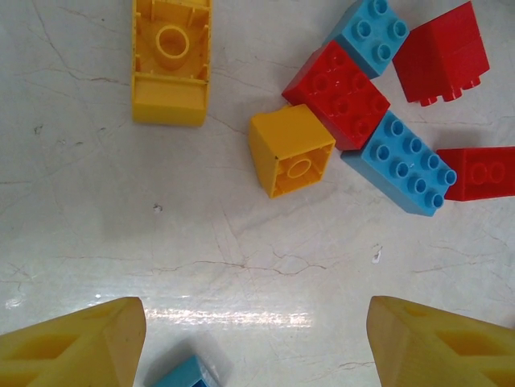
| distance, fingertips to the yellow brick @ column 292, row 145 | 7.8 cm |
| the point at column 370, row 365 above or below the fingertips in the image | below |
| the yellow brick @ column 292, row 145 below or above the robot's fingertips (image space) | above |
